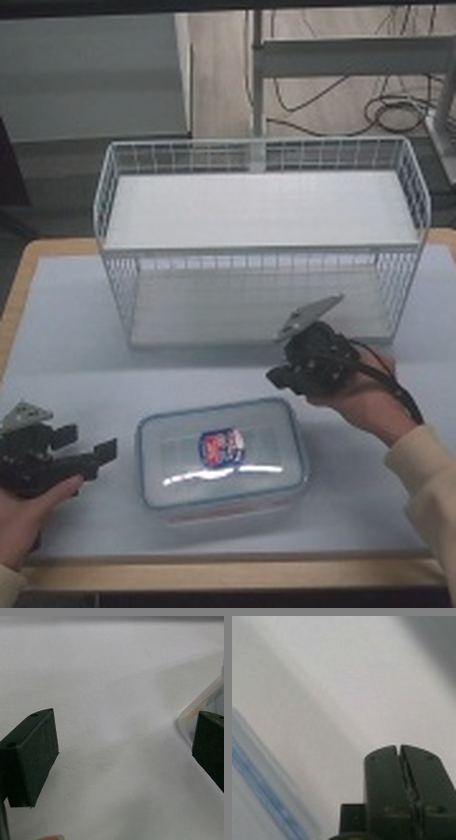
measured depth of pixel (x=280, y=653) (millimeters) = 217
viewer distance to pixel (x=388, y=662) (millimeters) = 211
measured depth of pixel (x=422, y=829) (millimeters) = 80
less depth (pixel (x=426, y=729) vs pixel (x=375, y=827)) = pixel (x=375, y=827)
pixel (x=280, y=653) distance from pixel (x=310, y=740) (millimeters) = 52
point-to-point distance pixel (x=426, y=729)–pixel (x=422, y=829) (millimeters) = 118
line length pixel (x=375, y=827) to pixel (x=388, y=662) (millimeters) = 141
